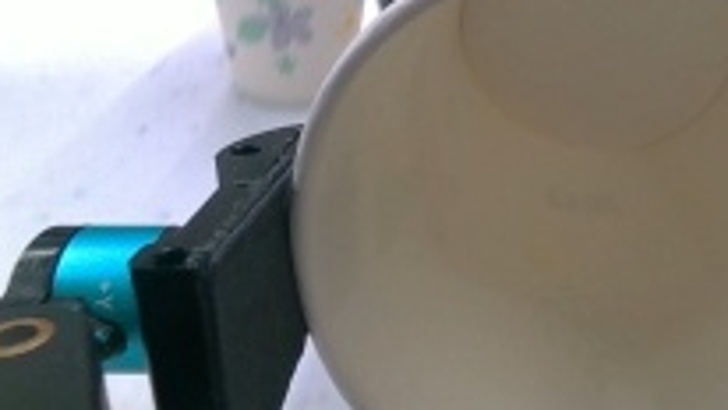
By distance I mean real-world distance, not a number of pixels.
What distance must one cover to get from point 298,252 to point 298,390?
12.8cm

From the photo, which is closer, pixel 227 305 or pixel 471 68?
pixel 227 305

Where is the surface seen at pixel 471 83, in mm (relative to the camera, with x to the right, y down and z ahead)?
(21, -23, 143)

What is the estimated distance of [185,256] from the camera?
8.0 cm

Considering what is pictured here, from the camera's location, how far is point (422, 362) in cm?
10.4

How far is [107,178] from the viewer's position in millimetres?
289

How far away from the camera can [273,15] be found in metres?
0.29

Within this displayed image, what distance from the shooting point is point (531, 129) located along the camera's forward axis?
14.9cm

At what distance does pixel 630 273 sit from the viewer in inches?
4.95

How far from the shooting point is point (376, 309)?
103mm

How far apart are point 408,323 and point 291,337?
0.060ft

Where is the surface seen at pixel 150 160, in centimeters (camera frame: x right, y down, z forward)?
(-7.7, -1.7, 29.7)

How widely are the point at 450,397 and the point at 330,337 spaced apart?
0.060 feet

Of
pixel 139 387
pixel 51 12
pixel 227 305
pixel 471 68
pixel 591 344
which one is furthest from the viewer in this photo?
pixel 51 12

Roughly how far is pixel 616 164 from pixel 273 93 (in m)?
0.20

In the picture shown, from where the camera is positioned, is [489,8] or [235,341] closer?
[235,341]

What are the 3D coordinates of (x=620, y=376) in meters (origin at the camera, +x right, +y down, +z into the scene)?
(0.037, 0.025, 0.107)

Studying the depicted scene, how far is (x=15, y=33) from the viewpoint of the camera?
37.6 cm

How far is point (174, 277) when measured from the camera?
0.255 feet

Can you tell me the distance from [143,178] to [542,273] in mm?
194

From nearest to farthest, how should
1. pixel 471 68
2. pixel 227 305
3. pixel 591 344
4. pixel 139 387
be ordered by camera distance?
pixel 227 305 < pixel 591 344 < pixel 471 68 < pixel 139 387

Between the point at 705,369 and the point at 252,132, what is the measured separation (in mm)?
239

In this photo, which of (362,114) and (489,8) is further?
(489,8)
